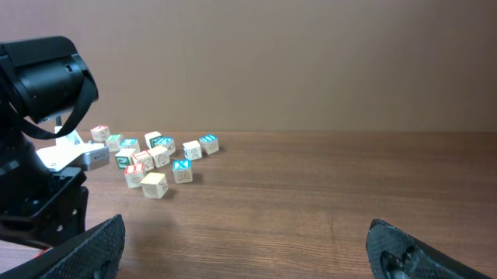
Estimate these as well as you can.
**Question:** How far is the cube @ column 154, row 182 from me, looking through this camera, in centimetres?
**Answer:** Roughly 40.0 cm.

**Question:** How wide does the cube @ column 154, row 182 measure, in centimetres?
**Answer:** Roughly 3.9 cm.

